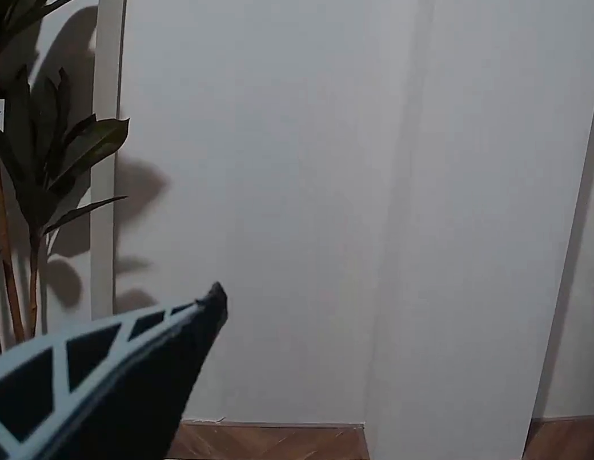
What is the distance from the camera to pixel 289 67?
1537mm

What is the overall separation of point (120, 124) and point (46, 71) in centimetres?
24.4

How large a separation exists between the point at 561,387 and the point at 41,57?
1.895 m

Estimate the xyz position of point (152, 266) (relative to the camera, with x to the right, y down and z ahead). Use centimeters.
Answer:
(-42.8, 10.9, 174.6)

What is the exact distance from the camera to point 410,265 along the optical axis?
1524 millimetres

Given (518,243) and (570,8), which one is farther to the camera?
(518,243)

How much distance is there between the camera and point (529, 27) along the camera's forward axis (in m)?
1.309

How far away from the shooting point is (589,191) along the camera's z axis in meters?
1.649

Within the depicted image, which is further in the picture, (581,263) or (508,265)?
(581,263)

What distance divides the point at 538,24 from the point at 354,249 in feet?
2.780

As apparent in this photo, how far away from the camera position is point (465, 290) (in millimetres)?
1549

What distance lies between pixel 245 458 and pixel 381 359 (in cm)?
50.4

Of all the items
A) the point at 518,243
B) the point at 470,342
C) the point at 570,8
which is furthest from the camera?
the point at 470,342

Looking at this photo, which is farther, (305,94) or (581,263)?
(581,263)

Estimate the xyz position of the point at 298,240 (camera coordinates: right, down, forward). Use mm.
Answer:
(-3, 37, 1710)

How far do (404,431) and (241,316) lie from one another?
60.3 centimetres

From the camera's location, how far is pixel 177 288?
1769mm

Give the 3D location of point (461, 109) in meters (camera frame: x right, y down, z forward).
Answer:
(0.414, -0.307, 1.381)

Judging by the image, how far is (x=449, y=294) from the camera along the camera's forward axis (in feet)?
5.090

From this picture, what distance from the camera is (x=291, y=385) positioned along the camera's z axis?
73.94 inches

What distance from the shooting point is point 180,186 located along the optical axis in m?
1.661

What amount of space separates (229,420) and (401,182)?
0.970 meters

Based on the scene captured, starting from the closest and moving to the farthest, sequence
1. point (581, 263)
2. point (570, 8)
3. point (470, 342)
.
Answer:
point (570, 8) → point (470, 342) → point (581, 263)
